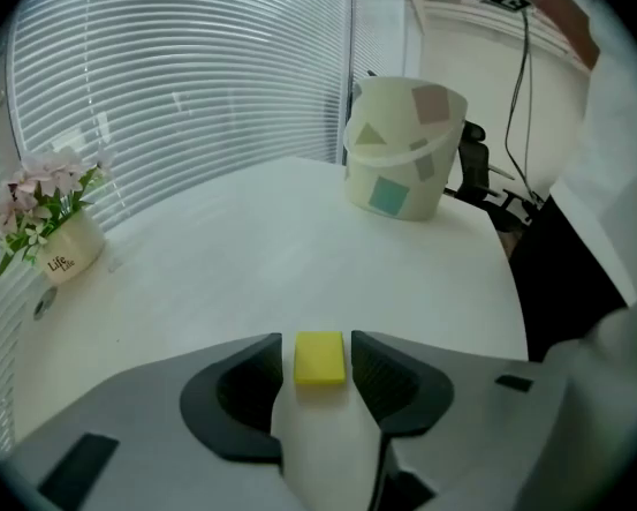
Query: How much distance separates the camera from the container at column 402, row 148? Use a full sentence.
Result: The container at column 402, row 148 has a depth from the camera of 7.2 in.
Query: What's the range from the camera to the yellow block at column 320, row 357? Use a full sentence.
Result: From the viewpoint of this photo, the yellow block at column 320, row 357 is 3.8 in away.
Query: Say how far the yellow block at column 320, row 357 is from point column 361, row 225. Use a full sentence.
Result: The Euclidean distance from the yellow block at column 320, row 357 to point column 361, row 225 measures 6.9 in.
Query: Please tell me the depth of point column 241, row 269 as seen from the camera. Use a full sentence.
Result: From the viewpoint of this photo, point column 241, row 269 is 6.3 in away.
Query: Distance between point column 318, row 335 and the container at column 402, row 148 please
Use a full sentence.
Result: The estimated distance from the container at column 402, row 148 to point column 318, row 335 is 8.8 in.
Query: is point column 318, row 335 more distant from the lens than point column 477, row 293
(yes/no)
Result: no
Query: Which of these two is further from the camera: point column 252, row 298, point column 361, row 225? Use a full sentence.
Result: Between point column 252, row 298 and point column 361, row 225, the one lying at greater depth is point column 361, row 225.
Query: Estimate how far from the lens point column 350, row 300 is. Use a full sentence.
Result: The range from the camera to point column 350, row 300 is 5.5 in.
